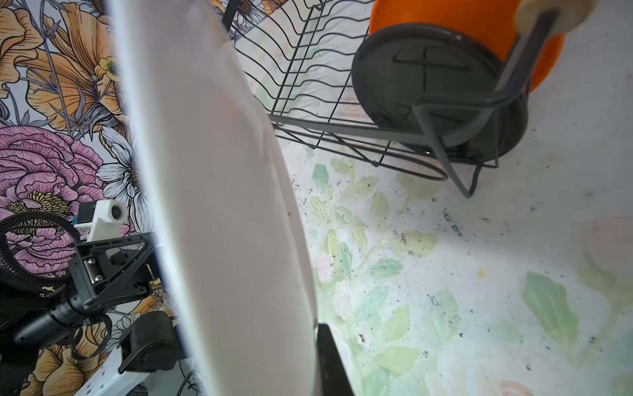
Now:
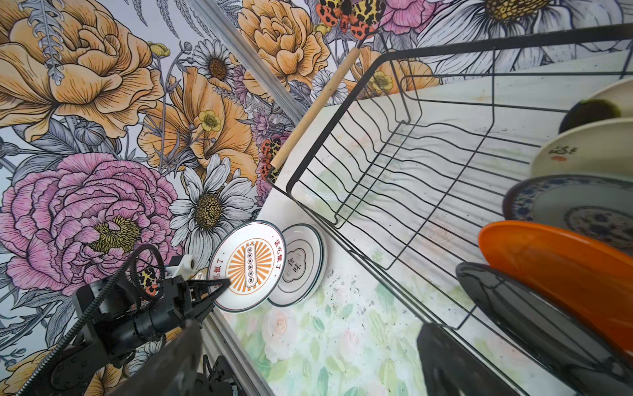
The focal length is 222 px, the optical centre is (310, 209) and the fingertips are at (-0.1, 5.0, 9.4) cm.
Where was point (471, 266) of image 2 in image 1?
[367, 50]
